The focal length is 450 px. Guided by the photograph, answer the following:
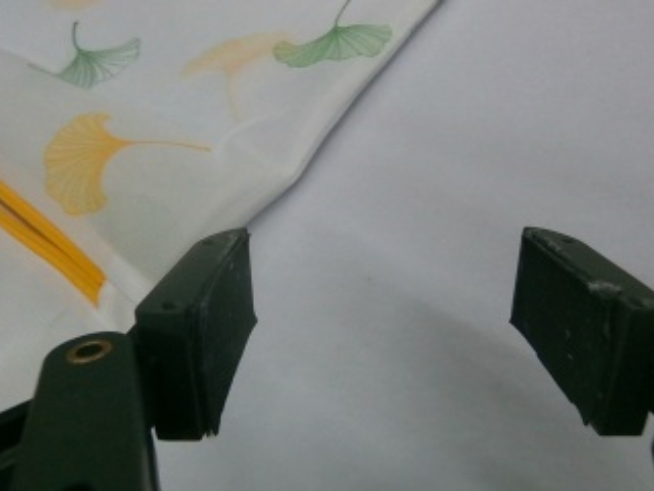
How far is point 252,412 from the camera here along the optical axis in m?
0.15

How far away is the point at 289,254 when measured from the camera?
17.4cm

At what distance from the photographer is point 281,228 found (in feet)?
0.59

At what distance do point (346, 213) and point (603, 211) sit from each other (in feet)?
0.32

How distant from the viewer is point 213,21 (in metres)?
0.25

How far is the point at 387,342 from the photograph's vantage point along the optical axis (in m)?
0.15

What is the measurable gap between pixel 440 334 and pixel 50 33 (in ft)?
0.94

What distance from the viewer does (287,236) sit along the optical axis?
7.03 inches

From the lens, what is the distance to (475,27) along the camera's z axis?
0.692ft

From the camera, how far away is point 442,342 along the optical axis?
0.15 m

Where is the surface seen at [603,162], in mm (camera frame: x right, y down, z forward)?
(107, -32, 164)

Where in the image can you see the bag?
[182,101]

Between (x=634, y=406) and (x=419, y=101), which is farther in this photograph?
(x=419, y=101)

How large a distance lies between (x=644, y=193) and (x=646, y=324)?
0.12m

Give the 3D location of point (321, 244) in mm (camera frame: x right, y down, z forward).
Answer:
(-2, 0, 174)

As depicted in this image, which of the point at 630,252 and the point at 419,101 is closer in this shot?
the point at 630,252

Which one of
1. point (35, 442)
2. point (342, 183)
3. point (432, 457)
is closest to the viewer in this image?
point (35, 442)

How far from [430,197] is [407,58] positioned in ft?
0.26
